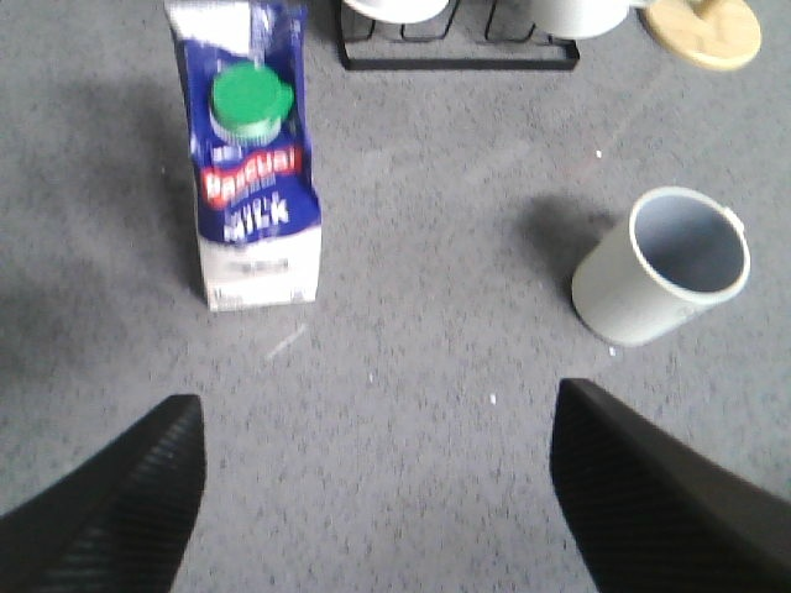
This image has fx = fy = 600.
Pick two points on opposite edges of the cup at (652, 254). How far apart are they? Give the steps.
Real size ≈ 8.1 cm
Edge pixels: (630, 211), (687, 320)
Size in pixels = √((687 - 630)² + (320 - 211)²) = 123 px
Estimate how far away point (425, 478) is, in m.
0.41
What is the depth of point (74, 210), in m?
0.44
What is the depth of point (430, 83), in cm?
55.7
